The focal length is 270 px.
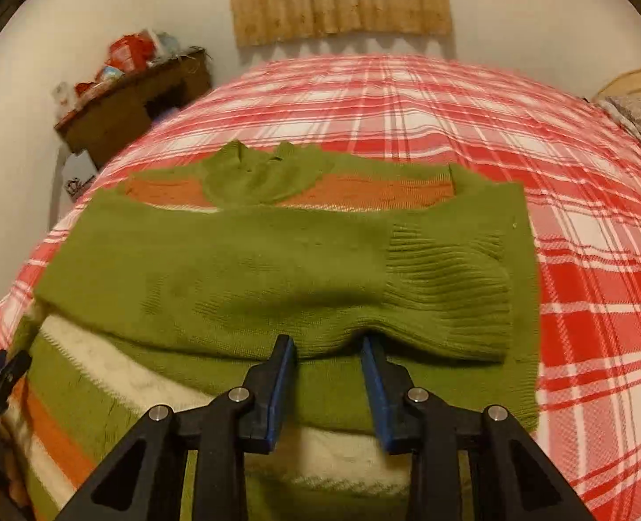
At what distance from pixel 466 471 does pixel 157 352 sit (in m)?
0.158

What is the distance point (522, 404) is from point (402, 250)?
0.307 feet

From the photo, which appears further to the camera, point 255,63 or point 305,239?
point 255,63

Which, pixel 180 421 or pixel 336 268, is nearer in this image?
pixel 180 421

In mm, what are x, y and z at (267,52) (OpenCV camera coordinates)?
(-390, -1512, 1509)

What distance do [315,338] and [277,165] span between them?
16.5 centimetres

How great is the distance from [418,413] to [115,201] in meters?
0.301

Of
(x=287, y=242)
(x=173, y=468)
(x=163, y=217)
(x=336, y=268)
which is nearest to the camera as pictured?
(x=173, y=468)

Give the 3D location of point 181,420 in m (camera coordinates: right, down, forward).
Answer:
(-0.044, 0.050, 0.066)

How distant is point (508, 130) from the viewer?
0.268m

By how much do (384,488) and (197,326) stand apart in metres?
0.112

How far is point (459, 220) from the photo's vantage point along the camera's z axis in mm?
139

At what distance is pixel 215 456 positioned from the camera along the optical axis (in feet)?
0.163

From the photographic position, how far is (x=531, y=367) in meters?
0.086

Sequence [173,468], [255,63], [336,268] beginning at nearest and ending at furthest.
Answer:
[173,468] → [336,268] → [255,63]

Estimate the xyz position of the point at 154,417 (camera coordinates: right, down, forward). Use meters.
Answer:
(-0.051, 0.047, 0.060)

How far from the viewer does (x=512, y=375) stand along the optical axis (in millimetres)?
87

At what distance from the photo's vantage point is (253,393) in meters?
0.076

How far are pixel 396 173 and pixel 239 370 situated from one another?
0.578 feet

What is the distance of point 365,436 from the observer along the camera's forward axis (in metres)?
0.089

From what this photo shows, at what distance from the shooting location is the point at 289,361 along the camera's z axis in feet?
0.328

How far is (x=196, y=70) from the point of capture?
57.64 inches

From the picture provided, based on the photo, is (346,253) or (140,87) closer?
(346,253)
